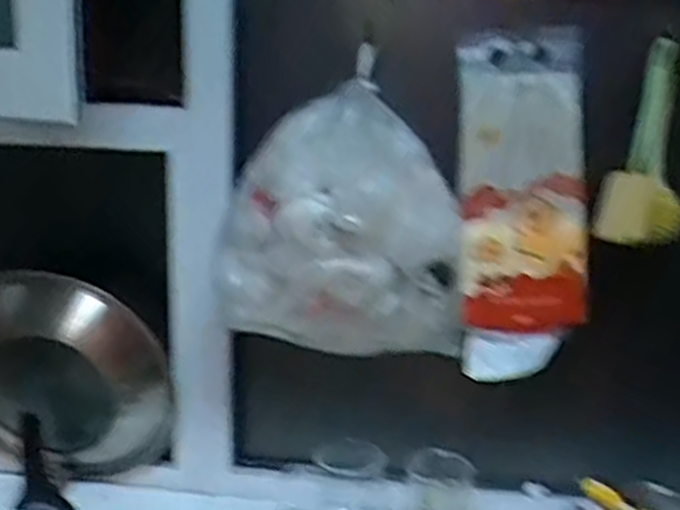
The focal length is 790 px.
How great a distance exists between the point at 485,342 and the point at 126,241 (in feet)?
1.544

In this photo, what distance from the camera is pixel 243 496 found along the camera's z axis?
38.12 inches

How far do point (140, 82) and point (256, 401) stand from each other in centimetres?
47.4

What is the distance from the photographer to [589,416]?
1050mm

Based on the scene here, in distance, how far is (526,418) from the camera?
42.76 inches

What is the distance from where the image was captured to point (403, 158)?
81.5 cm

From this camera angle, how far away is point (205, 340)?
3.037 ft

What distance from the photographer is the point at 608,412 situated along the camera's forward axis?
103.5 centimetres

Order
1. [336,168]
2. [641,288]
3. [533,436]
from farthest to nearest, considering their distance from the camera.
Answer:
[533,436] > [641,288] > [336,168]

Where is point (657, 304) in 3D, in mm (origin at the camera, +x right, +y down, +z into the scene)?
(353, 55, 871)

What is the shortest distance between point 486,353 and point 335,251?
211 millimetres

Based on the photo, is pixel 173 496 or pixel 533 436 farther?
pixel 533 436

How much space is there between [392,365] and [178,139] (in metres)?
0.420

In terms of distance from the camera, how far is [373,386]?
43.75 inches

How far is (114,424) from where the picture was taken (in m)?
0.982

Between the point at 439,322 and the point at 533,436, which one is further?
the point at 533,436

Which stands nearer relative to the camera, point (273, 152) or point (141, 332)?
point (273, 152)

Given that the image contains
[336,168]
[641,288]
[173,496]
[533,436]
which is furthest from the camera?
[533,436]

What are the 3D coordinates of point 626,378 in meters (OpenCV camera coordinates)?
(0.359, 0.154, 0.984)

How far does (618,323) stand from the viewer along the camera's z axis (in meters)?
0.915

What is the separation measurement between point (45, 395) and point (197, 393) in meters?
0.183

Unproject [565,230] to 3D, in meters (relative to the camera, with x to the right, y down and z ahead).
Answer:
(0.242, -0.026, 0.841)

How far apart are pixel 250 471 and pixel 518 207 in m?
0.471
